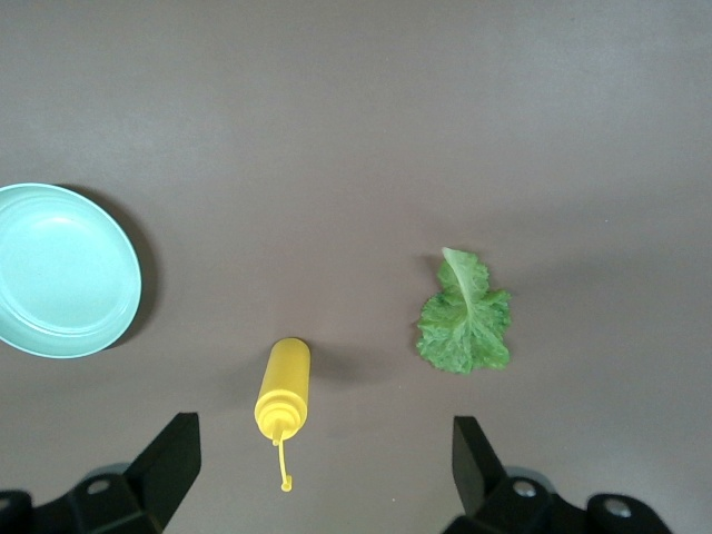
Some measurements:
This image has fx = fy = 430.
A curtain is lowered over the photo from its top edge. Which of the leaf at x=463, y=323 or the yellow squeeze bottle at x=280, y=408 gets covered first?
A: the yellow squeeze bottle B: the leaf
B
Moving the yellow squeeze bottle at x=280, y=408 only sideways to close the gap with the leaf at x=463, y=323, does it go left or right?
A: right B: left
A
Which direction, left or right from the camera's perspective, does the yellow squeeze bottle at x=280, y=408 travel if someone pushes it directly away from the leaf at x=463, y=323?
A: right B: left
B
Suppose the photo is turned upside down. Does the yellow squeeze bottle at x=280, y=408 end up nearer the top than the leaf at x=463, y=323?
A: yes B: no
A
Starting at the middle of the photo, does the path to the mint green plate at x=70, y=273 head away from or towards the right border?
A: away from B: towards
A
Scanning sideways across the image, starting from which edge, right or left, would the mint green plate at x=70, y=273 turn up later?
A: left B: right
B
